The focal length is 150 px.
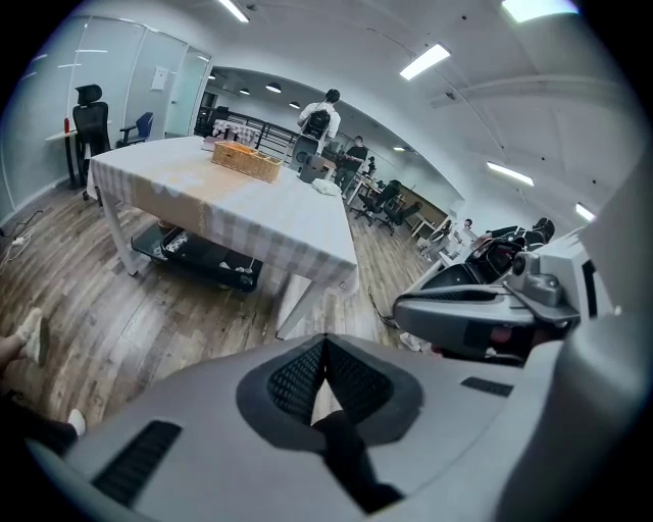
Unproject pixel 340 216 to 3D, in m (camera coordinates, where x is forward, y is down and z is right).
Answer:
(0.706, -0.209, 0.066)

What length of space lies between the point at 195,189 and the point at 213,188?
2.30 inches

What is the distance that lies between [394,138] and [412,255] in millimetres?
3683

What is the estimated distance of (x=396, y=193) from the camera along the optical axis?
2.953m

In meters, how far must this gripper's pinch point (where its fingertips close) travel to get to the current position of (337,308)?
1.268

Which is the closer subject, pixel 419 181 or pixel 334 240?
pixel 334 240

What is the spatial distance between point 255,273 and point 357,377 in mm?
996

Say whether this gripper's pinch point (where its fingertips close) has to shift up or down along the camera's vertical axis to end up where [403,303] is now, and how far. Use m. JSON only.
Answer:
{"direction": "up", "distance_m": 0.019}

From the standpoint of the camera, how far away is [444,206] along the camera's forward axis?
4.243 meters

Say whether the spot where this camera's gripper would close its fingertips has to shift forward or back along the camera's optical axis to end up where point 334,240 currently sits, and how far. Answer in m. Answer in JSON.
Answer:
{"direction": "forward", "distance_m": 0.402}

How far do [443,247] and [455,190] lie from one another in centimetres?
197.1

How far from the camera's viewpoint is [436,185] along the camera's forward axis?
13.900 feet

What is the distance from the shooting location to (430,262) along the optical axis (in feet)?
13.248

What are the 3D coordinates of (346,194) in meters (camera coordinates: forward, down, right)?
(3.963, -1.813, 0.546)

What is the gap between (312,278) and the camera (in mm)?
510

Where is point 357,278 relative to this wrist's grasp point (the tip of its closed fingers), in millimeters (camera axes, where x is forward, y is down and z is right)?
(378, 4, 93)

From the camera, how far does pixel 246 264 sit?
942mm

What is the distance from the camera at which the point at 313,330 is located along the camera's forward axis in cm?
105.9

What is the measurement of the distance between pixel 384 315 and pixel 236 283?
142.1 centimetres

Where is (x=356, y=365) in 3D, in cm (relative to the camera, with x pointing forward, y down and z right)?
(7.0, 5.4, 1.6)

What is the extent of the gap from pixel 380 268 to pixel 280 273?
153.7 centimetres

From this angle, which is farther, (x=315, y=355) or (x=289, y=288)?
(x=289, y=288)

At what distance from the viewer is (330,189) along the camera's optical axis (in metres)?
0.868

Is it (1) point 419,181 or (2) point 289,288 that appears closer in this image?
(2) point 289,288

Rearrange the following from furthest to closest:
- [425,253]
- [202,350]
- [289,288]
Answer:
[425,253], [289,288], [202,350]

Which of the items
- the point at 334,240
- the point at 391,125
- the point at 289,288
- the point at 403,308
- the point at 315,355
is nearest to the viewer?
the point at 315,355

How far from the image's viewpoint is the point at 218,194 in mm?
386
